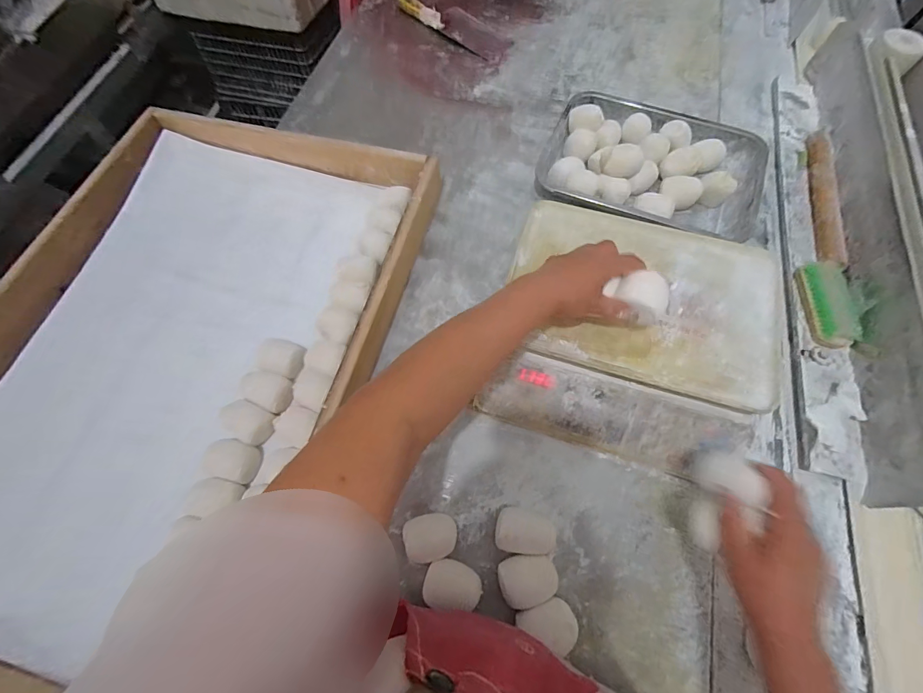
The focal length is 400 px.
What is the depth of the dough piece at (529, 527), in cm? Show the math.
Opposite edges: (494, 531), (556, 531)
Actual size ≈ 7.4 cm
Size in the image = 556 - 494 = 62 px
Depth = focal length · actual size / size in the image = 400 · 7.4 / 62 = 47.7 cm
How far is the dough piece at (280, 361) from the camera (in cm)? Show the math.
Opposite edges: (257, 350), (303, 364)
Actual size ≈ 6.6 cm
Size in the image = √((303 - 257)² + (364 - 350)²) = 48 px
Depth = focal length · actual size / size in the image = 400 · 6.6 / 48 = 55.0 cm
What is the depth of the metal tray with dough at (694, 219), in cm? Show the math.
Opposite edges: (547, 140), (764, 190)
Actual size ≈ 38.7 cm
Size in the image = √((764 - 547)² + (190 - 140)²) = 223 px
Depth = focal length · actual size / size in the image = 400 · 38.7 / 223 = 69.4 cm
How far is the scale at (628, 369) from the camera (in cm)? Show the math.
Opposite edges: (508, 274), (780, 344)
Actual size ≈ 38.0 cm
Size in the image = √((780 - 508)² + (344 - 274)²) = 281 px
Depth = focal length · actual size / size in the image = 400 · 38.0 / 281 = 54.1 cm
